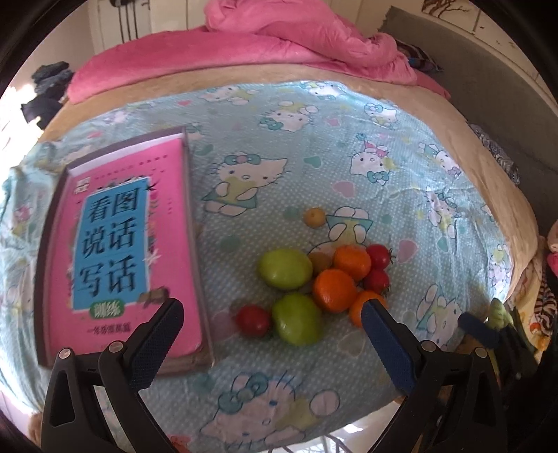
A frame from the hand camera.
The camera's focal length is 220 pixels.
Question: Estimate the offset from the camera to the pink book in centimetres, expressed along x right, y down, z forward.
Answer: (-17.6, 1.2, 19.3)

